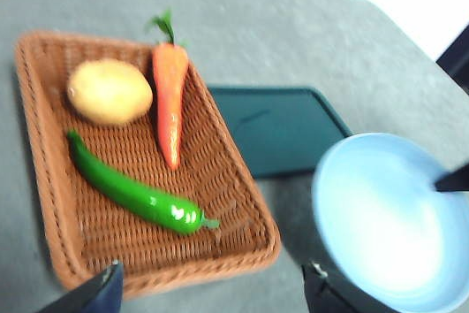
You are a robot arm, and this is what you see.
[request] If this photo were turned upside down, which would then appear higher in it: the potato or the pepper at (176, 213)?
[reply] the pepper
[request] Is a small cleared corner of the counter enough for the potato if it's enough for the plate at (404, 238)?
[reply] yes
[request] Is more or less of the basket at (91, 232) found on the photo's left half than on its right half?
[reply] more
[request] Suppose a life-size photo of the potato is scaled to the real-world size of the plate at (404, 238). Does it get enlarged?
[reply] yes
